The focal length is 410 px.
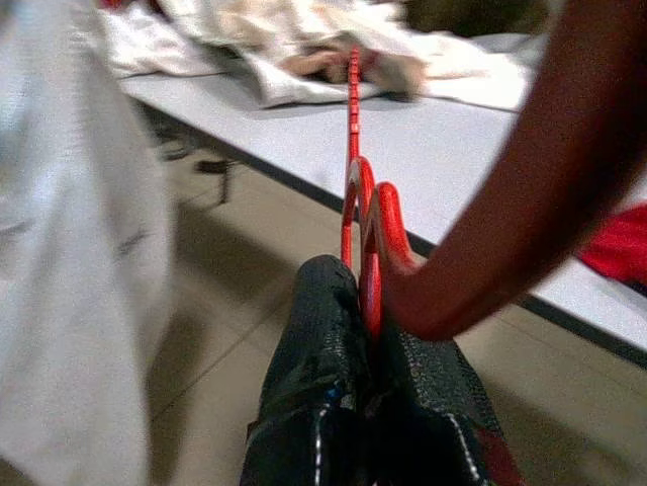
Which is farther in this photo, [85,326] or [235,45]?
[235,45]

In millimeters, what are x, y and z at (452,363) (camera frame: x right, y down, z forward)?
(20, 19, 63)

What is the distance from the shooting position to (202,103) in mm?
451

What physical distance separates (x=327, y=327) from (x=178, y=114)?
413 mm

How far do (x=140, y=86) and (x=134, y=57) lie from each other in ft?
0.130

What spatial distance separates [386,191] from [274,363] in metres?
0.040

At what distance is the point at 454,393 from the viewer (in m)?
0.059

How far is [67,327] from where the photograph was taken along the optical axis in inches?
12.36

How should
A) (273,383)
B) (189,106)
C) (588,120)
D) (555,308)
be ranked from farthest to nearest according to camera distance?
(189,106) > (555,308) > (273,383) > (588,120)

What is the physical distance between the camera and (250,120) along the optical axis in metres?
0.433

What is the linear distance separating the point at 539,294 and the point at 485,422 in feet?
0.884

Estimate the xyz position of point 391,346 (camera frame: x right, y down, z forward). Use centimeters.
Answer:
(1.1, 1.7, 6.4)

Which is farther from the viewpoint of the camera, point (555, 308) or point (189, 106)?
point (189, 106)

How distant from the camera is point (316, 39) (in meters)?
0.487

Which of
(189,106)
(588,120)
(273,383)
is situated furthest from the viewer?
(189,106)

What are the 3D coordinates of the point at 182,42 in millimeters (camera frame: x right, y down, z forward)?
(-172, -238, 496)

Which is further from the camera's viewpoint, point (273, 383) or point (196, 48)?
point (196, 48)

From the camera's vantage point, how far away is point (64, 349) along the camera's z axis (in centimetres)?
31.9

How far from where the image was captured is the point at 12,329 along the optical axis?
282mm

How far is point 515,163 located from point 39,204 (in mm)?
295

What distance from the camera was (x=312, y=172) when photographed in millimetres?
371

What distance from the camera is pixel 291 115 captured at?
455mm

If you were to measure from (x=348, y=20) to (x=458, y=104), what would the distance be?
7.56 inches
